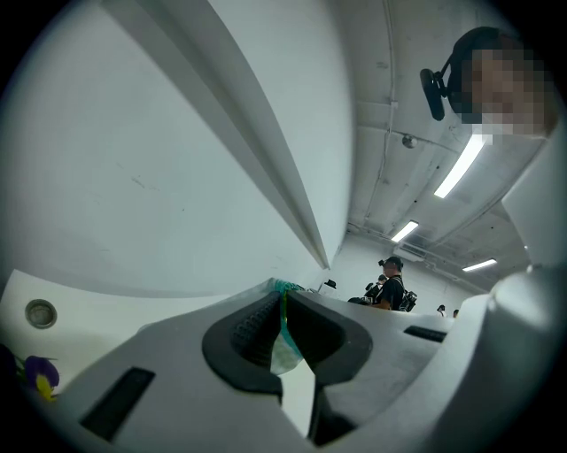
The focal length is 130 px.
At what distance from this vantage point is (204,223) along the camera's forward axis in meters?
0.49

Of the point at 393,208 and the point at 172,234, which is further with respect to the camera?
the point at 393,208

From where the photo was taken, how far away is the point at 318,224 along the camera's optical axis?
123.4cm

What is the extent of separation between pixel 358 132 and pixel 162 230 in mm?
2384

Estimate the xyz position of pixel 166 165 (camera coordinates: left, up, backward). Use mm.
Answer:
(357, 190, -311)

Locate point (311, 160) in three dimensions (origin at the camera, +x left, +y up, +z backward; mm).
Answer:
(-165, 382, -718)

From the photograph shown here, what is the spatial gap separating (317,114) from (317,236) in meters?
1.23

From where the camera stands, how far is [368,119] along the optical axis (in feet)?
4.28

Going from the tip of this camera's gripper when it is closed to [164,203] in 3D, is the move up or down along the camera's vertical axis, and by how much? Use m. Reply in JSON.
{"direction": "up", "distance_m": 0.130}

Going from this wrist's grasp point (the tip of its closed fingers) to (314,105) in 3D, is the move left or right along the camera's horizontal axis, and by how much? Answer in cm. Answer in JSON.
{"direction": "right", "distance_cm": 15.6}

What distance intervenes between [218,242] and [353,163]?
2313mm

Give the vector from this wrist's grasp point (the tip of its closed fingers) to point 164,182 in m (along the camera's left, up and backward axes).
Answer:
(0.378, 0.191, -0.217)

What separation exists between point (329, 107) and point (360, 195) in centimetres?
257.6

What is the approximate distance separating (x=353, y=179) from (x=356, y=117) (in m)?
1.15

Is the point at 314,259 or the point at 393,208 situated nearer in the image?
the point at 314,259

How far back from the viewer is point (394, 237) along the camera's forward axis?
294.6cm

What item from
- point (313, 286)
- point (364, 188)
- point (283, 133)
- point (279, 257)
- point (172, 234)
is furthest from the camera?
point (313, 286)

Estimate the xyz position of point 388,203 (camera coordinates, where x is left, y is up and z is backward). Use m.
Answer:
(-2.533, 0.547, -2.705)

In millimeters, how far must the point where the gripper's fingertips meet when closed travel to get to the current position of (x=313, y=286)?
3624

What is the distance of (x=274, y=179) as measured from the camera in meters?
0.76

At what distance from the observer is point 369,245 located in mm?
4244

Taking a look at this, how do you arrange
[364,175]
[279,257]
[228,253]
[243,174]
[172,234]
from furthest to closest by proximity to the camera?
[364,175] > [279,257] > [228,253] > [243,174] > [172,234]

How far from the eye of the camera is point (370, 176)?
2.18m

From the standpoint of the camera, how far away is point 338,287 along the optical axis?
408.3 cm

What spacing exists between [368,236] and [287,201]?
4.44 meters

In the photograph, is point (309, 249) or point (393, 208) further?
point (393, 208)

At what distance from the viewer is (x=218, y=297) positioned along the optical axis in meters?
0.55
